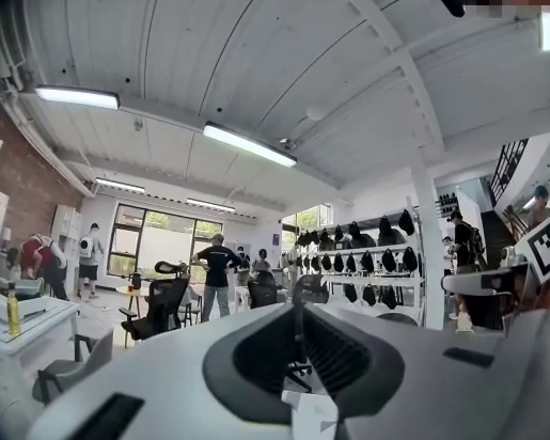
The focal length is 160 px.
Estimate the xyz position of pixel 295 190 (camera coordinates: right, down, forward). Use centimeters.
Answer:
(44.8, -66.2, 355.1)

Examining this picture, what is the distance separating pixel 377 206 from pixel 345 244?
548.4 centimetres

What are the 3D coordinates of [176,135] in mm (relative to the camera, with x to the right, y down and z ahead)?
(-1437, -1219, 2041)

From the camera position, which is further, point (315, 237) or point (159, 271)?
point (315, 237)

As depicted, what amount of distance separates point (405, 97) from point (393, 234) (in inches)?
61.83

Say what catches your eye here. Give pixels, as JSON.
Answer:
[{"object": "tablecloth", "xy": [313, 423]}]

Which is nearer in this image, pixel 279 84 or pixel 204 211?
pixel 279 84

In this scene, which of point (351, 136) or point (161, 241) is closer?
point (351, 136)

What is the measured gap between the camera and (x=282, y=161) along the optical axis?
2.02 metres

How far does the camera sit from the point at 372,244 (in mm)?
1934

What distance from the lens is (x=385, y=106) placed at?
131.7 centimetres

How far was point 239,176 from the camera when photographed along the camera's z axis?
314.1 cm

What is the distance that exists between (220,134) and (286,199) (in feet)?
8.70

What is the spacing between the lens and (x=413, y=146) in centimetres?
173.9

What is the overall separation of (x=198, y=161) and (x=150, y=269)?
357.1 centimetres

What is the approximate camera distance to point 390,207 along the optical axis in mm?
5800

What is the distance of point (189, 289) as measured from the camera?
2.21m

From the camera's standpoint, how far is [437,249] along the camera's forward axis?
1410 millimetres
